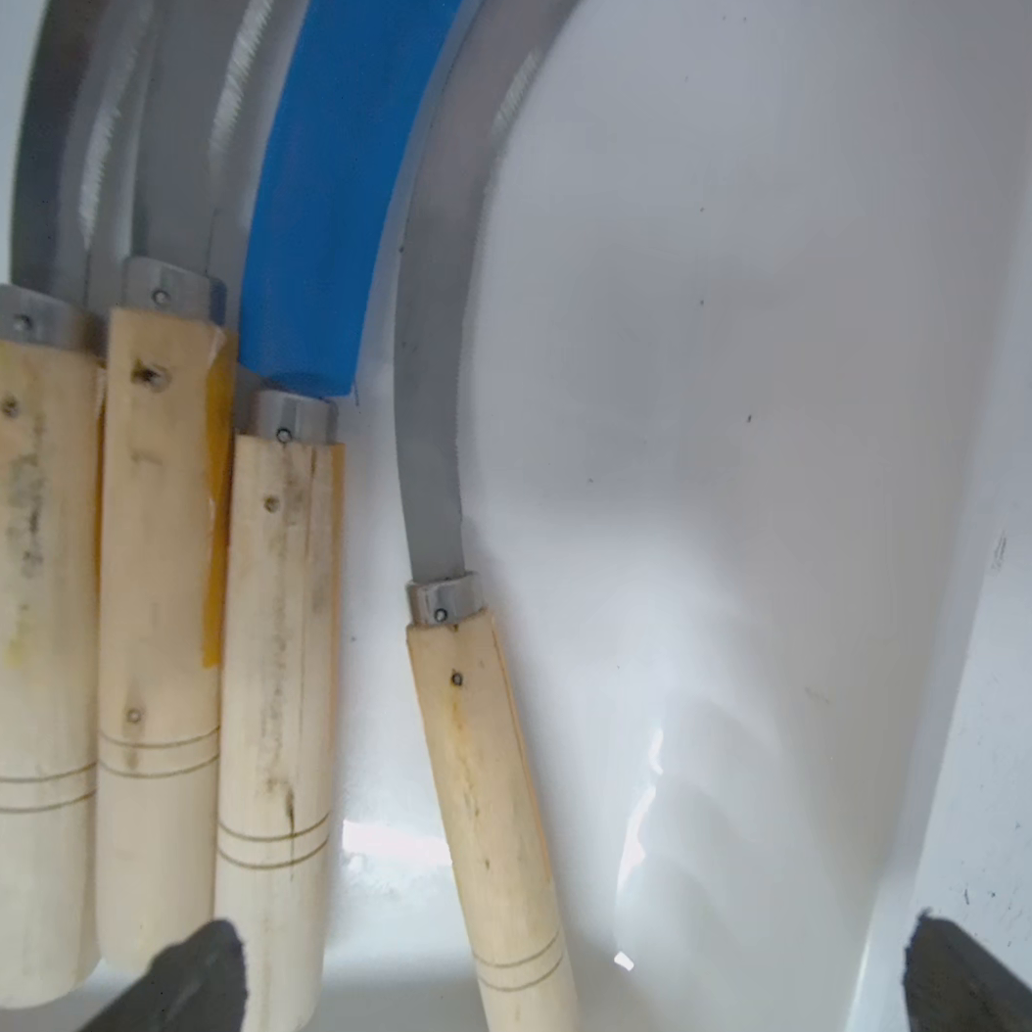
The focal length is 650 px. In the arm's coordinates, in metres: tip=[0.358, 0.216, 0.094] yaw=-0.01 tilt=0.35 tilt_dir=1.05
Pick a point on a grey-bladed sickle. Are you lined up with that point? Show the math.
Grey-bladed sickle: at (443, 228)
Where the gripper would land: (492, 764)
Gap right in the image ~ -0.009 m
Gap up in the image ~ 0.113 m
Image right, in the arm's axes = (cos(yaw), sin(yaw)) = (cos(-0.01), sin(-0.01)) = (1.000, -0.010)
Image up, in the arm's axes = (-sin(yaw), cos(yaw)) = (0.010, 1.000)
Move = gap right * image right + gap up * image up = -0.009 * (1.000, -0.010) + 0.113 * (0.010, 1.000) = (-0.008, 0.113) m
Goal = tip + move = (0.358, 0.216) + (-0.008, 0.113) = (0.350, 0.329) m
Length of the move = sqrt((-0.008)**2 + 0.113**2) = 0.113 m
Lined up (within 0.02 m)? 0.113 >= 0.02, so no
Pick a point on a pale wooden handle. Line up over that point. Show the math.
Pale wooden handle: at (286, 482)
Where the gripper would land: (492, 764)
Gap right in the image ~ -0.043 m
Gap up in the image ~ 0.062 m
Image right, in the arm's axes = (cos(yaw), sin(yaw)) = (cos(-0.01), sin(-0.01)) = (1.000, -0.010)
Image up, in the arm's axes = (-sin(yaw), cos(yaw)) = (0.010, 1.000)
Move = gap right * image right + gap up * image up = -0.043 * (1.000, -0.010) + 0.062 * (0.010, 1.000) = (-0.042, 0.062) m
Goal = tip + move = (0.358, 0.216) + (-0.042, 0.062) = (0.316, 0.278) m
Length of the move = sqrt((-0.042)**2 + 0.062**2) = 0.075 m
Lined up already (within 0.02 m)? 0.075 >= 0.02, so no
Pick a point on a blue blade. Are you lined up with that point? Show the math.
Blue blade: at (377, 24)
Where the gripper would land: (492, 764)
Gap right in the image ~ -0.022 m
Gap up in the image ~ 0.144 m
Image right, in the arm's axes = (cos(yaw), sin(yaw)) = (cos(-0.01), sin(-0.01)) = (1.000, -0.010)
Image up, in the arm's axes = (-sin(yaw), cos(yaw)) = (0.010, 1.000)
Move = gap right * image right + gap up * image up = -0.022 * (1.000, -0.010) + 0.144 * (0.010, 1.000) = (-0.021, 0.144) m
Goal = tip + move = (0.358, 0.216) + (-0.021, 0.144) = (0.337, 0.360) m
Length of the move = sqrt((-0.021)**2 + 0.144**2) = 0.146 m
Lined up (within 0.02 m)? 0.146 >= 0.02, so no
